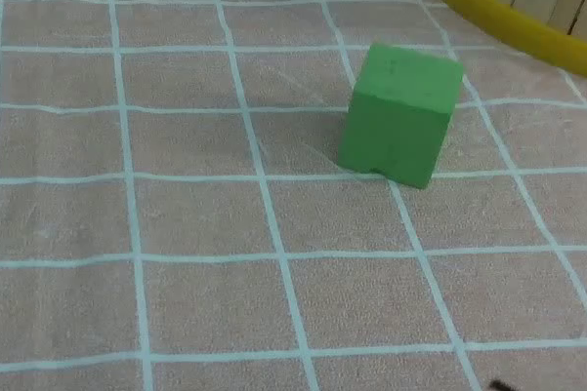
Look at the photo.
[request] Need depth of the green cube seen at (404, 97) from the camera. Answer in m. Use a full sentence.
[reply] The range from the camera to the green cube seen at (404, 97) is 0.277 m.
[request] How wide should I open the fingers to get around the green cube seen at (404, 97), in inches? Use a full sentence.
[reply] A gripper closing on the green cube seen at (404, 97) needs an opening of about 1.2 in.
